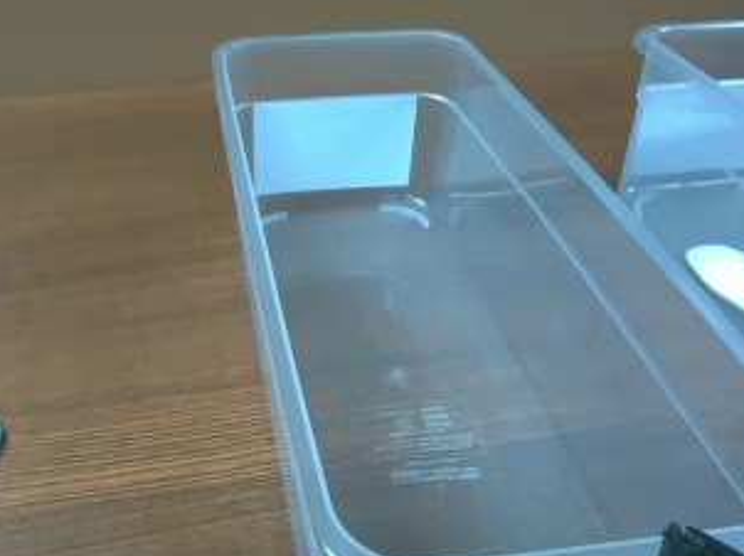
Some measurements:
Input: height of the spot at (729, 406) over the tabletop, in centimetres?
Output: Relative to the tabletop, the height of the spot at (729, 406) is 8cm.
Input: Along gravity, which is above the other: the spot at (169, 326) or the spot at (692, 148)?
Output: Of the spot at (169, 326) and the spot at (692, 148), the spot at (692, 148) is higher.
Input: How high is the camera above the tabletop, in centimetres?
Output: The lens's height over the tabletop is 24cm.
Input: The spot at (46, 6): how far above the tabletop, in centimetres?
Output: Relative to the tabletop, the height of the spot at (46, 6) is 6cm.
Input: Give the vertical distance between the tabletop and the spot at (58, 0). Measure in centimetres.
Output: The spot at (58, 0) is 7cm above the tabletop.
